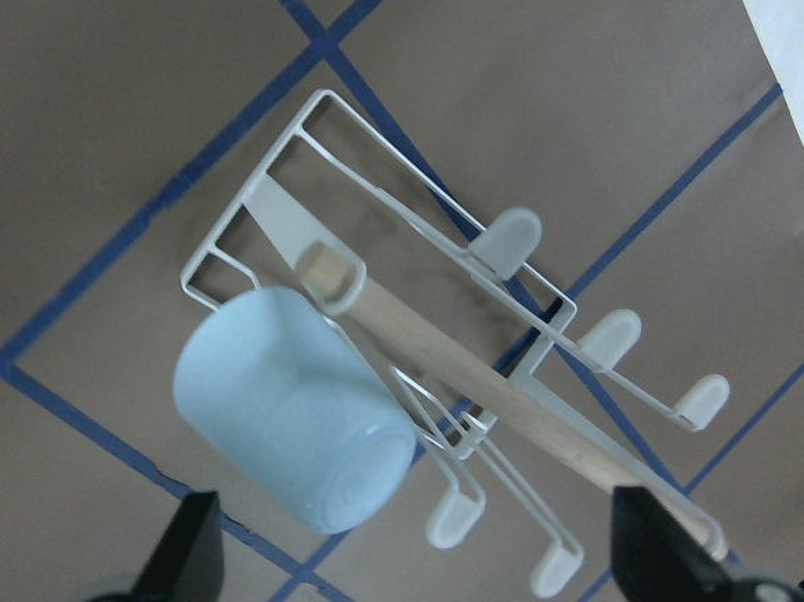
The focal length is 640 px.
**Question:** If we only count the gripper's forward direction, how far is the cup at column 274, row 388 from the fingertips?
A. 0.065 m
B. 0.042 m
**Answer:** A

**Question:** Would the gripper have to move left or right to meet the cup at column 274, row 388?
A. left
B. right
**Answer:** A

